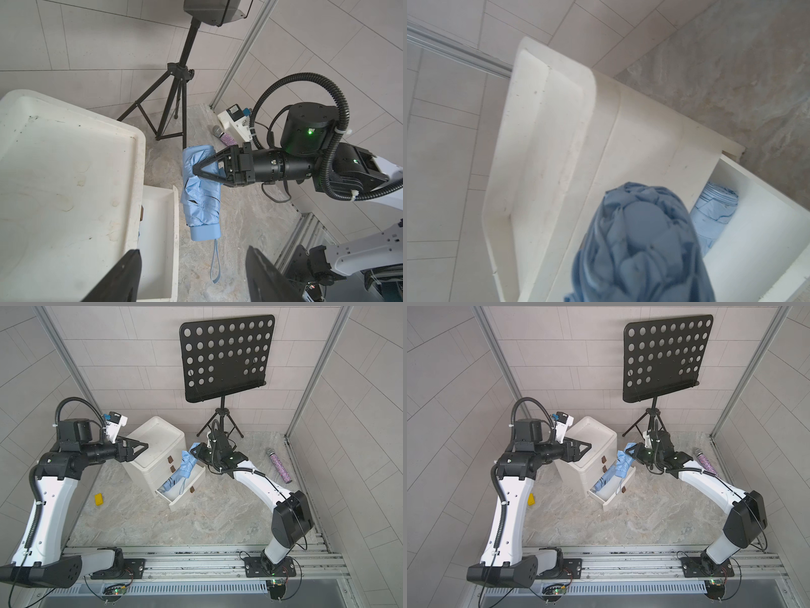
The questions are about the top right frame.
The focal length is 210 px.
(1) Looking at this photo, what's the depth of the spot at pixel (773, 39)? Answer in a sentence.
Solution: The distance from the camera to the spot at pixel (773, 39) is 0.286 m.
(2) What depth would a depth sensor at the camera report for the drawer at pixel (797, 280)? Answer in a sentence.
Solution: From the viewpoint of this photo, the drawer at pixel (797, 280) is 0.162 m away.
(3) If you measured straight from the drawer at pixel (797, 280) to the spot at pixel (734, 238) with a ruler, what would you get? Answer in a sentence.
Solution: In the real scene, the drawer at pixel (797, 280) and the spot at pixel (734, 238) are separated by 0.122 m, point to point.
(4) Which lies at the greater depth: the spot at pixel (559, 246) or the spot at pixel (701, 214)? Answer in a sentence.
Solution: Of the spot at pixel (559, 246) and the spot at pixel (701, 214), the one sitting further away is the spot at pixel (701, 214).
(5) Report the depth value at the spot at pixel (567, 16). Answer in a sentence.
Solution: The spot at pixel (567, 16) lies at roughly 0.463 m from the camera.
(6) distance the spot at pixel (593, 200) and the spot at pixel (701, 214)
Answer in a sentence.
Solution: The spot at pixel (593, 200) and the spot at pixel (701, 214) are 0.161 m apart.
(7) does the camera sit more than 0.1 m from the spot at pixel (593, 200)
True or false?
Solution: true
